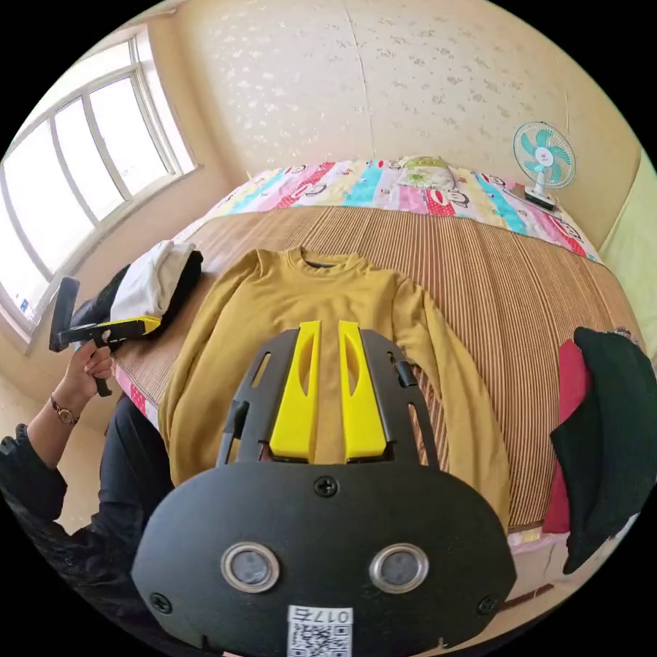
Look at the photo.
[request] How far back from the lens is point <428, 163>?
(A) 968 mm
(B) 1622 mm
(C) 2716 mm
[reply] (A)
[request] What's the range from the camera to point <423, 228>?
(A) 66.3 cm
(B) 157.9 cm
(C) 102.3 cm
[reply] (A)
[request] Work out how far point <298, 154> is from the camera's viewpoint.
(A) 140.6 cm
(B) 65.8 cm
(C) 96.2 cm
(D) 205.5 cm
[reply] (A)
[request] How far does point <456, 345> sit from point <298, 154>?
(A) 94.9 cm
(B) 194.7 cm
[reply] (B)
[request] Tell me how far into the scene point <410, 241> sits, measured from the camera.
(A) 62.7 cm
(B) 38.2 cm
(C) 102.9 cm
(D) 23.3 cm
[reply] (A)
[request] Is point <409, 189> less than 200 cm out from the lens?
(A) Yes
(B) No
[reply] (A)
